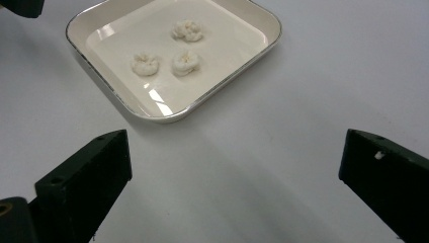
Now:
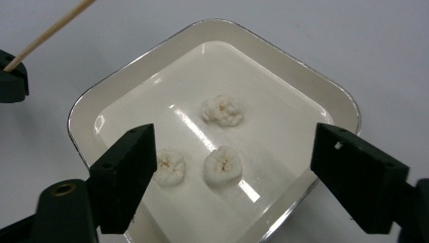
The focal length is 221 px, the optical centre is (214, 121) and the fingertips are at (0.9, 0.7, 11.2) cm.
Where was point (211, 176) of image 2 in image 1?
[177, 64]
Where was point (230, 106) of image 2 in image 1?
[193, 25]
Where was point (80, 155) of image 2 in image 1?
[78, 51]
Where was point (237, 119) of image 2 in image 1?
[198, 35]
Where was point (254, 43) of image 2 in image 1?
out of view
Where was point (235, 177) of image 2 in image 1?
[193, 66]
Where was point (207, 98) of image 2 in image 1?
[176, 21]
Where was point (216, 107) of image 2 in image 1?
[182, 26]
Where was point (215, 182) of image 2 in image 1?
[179, 68]
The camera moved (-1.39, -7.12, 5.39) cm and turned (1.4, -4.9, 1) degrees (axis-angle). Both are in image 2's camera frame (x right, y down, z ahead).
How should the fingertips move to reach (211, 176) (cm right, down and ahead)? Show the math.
Match in image 1: (177, 64)
Lens distortion: small
Corrected for the turn = (177, 64) rotated by (-1.4, 4.9, -1) degrees = (195, 71)
Shift in y = 71 - 176 = -105 px
Pixels from centre = 71 - 121 = -50 px
Depth = (focal length * move down - pixels from centre * move ahead) / shift = (221 * (-7.12) - (-50) * 5.39) / (-105) = (-1573.52 - (-269.5)) / (-105) = -1304.02 / (-105) = 12.4 cm
Right of the camera = (x - centre x) * depth / focal length = (211 - 214) * 12.4 / 221 = -0.2 cm
Down from the camera = (y - centre y) * depth / focal length = (176 - 121) * 12.4 / 221 = 3.1 cm
From the fingertips = (right, down, depth) - fingertips = (-0.2, 3.1, 12.4) - (0.9, 0.7, 11.2) = (-1.1, 2.4, 1.2) cm
Would closing now pinch that exact spot? no
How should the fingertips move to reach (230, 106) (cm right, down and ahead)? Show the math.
Match in image 1: (193, 25)
Lens distortion: small
Corrected for the turn = (193, 25) rotated by (-1.4, 4.9, -1) degrees = (210, 32)
Shift in y = 32 - 106 = -74 px
Pixels from centre = 32 - 121 = -89 px
Depth = (focal length * move down - pixels from centre * move ahead) / shift = (221 * (-7.12) - (-89) * 5.39) / (-74) = (-1573.52 - (-479.71)) / (-74) = -1093.81 / (-74) = 14.8 cm
Right of the camera = (x - centre x) * depth / focal length = (230 - 214) * 14.8 / 221 = 1.1 cm
Down from the camera = (y - centre y) * depth / focal length = (106 - 121) * 14.8 / 221 = -1.0 cm
From the fingertips = (right, down, depth) - fingertips = (1.1, -1.0, 14.8) - (0.9, 0.7, 11.2) = (0.2, -1.7, 3.6) cm
Would closing now pinch that exact spot? no
